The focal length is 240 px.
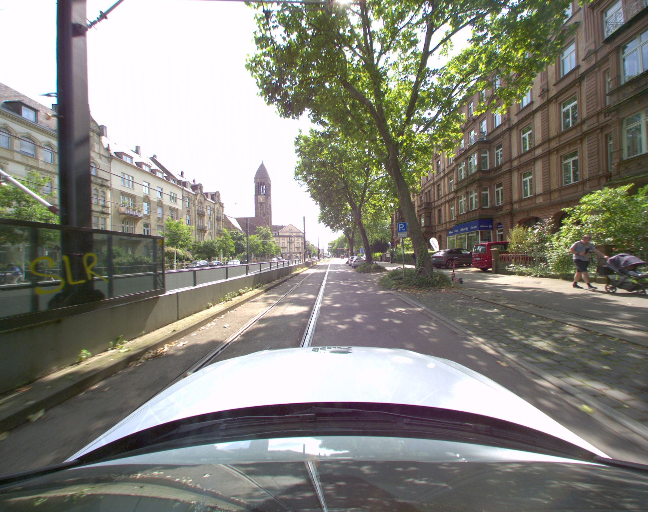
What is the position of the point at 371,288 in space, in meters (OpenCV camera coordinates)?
(2.00, 1.59, 11.39)

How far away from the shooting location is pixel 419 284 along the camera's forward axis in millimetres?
10279

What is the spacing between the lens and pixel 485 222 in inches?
931

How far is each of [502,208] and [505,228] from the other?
192cm

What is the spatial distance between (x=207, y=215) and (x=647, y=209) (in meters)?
66.4

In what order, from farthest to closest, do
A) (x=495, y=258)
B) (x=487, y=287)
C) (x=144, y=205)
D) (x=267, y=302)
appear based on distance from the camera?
1. (x=144, y=205)
2. (x=495, y=258)
3. (x=487, y=287)
4. (x=267, y=302)

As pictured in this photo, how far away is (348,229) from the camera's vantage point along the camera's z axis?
150ft

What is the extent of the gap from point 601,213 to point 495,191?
16.4 meters

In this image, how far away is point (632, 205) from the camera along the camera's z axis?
29.2 ft

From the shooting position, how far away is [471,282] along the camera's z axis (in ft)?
37.4

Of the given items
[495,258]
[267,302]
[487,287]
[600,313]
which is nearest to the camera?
[600,313]

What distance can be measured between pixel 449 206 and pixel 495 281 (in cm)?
2467

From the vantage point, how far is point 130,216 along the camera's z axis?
35.8 metres

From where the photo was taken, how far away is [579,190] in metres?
15.7

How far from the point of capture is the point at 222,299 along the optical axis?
302 inches

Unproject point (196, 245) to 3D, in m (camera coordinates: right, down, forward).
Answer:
(-26.62, -1.87, 48.98)

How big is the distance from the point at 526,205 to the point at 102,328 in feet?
86.1

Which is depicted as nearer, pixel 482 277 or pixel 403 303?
pixel 403 303

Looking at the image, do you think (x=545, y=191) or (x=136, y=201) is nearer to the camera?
(x=545, y=191)

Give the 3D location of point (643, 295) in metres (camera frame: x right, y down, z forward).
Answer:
(8.70, 1.12, 6.70)

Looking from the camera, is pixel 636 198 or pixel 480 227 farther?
pixel 480 227

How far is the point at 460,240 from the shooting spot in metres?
29.9

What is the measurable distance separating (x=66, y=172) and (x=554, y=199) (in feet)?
81.1
